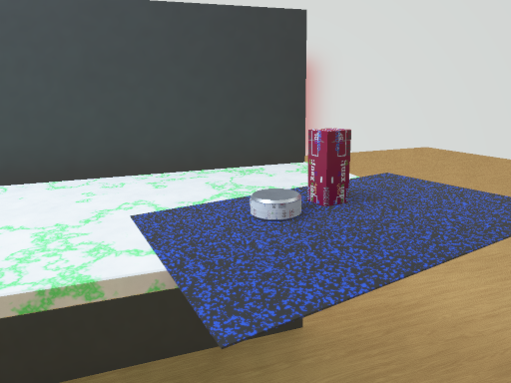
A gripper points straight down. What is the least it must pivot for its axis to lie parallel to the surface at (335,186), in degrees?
0
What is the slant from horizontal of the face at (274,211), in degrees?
90
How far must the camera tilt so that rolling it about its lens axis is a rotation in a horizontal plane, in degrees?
76
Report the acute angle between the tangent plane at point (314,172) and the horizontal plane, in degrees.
90
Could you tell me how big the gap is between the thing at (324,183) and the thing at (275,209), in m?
0.05
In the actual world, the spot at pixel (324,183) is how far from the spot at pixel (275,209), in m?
0.12
